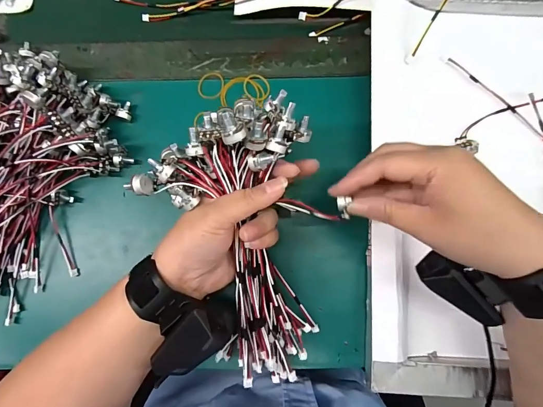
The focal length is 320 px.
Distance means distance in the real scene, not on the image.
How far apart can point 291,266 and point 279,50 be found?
0.241 meters

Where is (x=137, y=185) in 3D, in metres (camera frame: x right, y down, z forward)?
(-0.099, -0.014, 0.231)

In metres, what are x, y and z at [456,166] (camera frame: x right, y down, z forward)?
(0.118, -0.023, 0.214)

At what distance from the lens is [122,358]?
25.2 cm

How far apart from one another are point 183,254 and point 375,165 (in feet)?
0.514

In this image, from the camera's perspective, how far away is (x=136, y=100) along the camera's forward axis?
1.146 feet

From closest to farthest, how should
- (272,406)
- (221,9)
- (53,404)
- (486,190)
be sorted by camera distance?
(486,190) → (53,404) → (272,406) → (221,9)

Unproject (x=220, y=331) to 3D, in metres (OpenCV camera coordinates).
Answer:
(-0.037, 0.092, 0.228)

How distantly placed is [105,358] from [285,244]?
0.195 m

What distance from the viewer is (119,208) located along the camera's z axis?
13.12 inches

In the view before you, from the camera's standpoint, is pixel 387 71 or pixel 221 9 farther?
pixel 221 9

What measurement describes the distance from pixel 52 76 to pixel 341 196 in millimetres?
281

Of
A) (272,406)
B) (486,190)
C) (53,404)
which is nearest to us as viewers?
(486,190)

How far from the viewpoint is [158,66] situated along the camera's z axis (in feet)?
1.161

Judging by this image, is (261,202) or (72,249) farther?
(72,249)

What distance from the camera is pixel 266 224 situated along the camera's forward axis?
0.262m

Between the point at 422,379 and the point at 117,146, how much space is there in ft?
1.216

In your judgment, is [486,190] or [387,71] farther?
[387,71]

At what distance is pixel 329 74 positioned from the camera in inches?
14.38

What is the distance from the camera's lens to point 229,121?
0.698 ft

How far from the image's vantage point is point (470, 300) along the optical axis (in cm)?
25.3

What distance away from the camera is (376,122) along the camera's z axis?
12.81 inches

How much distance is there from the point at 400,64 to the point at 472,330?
0.269m
